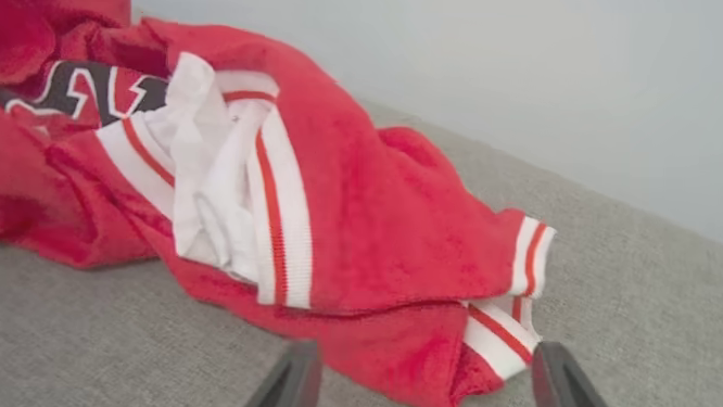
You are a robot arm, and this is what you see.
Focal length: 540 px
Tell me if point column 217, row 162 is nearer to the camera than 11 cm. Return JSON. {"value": false}
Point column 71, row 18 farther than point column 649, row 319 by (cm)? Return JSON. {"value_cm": 11}
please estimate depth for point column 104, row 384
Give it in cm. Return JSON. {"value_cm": 18}
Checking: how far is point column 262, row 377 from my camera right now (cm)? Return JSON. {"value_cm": 18}
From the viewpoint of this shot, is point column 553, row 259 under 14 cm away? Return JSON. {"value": false}
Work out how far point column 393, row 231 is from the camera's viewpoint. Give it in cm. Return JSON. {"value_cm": 18}
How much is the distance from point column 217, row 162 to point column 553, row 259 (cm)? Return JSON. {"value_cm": 16}
